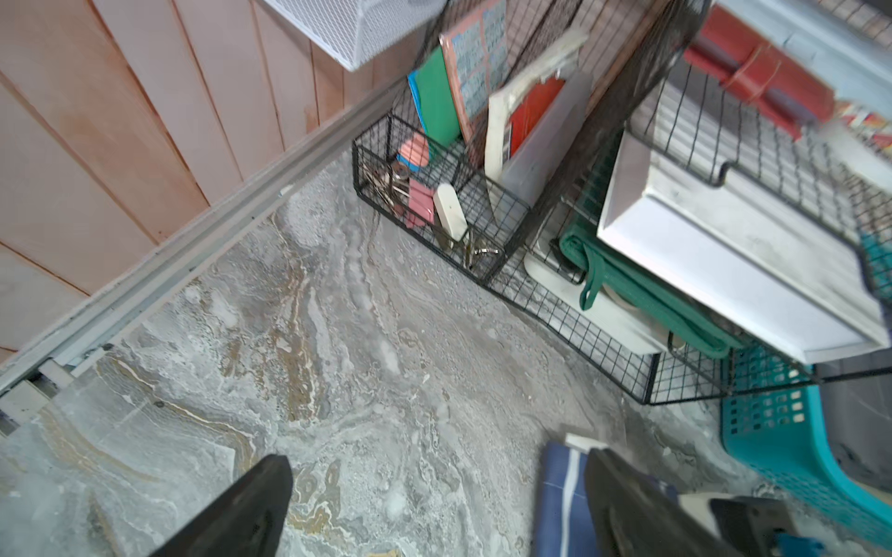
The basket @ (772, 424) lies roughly 376 millimetres from the fingertips.
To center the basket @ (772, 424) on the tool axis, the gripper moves 312 millimetres right and 155 millimetres down.
